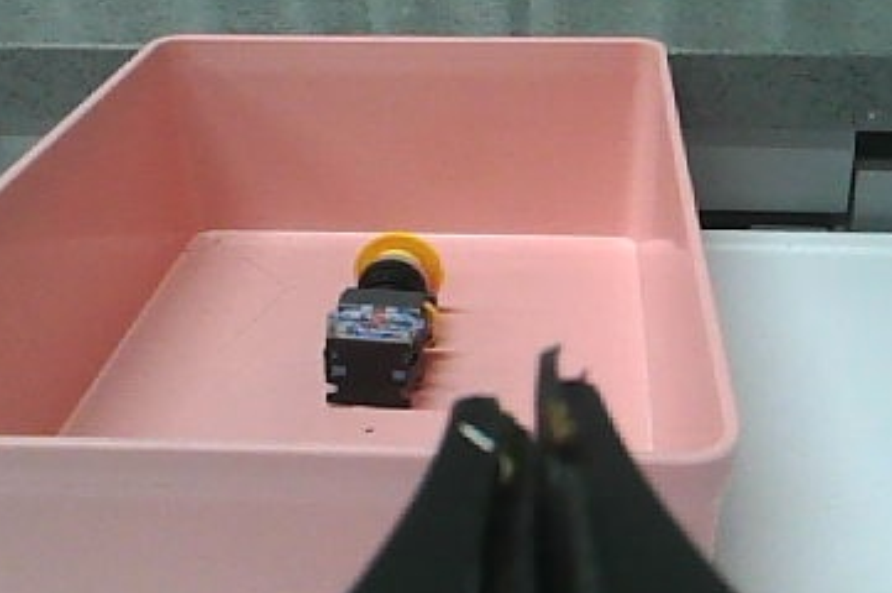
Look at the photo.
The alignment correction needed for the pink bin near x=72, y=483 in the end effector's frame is 105 mm left and 102 mm down.
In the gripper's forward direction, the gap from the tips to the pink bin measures 141 mm.
